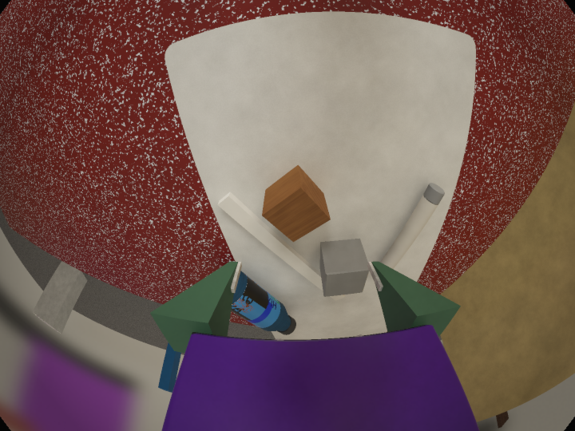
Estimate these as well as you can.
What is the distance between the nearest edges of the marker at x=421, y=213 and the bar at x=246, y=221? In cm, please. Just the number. 5.2
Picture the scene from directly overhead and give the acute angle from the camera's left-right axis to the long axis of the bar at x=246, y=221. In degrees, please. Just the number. 52
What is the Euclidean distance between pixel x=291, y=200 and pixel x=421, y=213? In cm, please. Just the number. 12.9
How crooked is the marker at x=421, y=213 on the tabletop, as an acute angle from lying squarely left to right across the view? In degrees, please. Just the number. 78
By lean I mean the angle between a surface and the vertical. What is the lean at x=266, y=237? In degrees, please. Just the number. 89
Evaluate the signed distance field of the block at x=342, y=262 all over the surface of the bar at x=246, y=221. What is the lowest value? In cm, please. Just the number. 0.6
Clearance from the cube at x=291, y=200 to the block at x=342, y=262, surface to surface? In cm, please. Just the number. 4.5
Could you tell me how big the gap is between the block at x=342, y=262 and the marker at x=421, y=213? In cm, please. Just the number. 2.9
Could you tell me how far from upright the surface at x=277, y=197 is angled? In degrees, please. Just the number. 0
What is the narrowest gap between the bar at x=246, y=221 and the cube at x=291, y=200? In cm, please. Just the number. 2.5
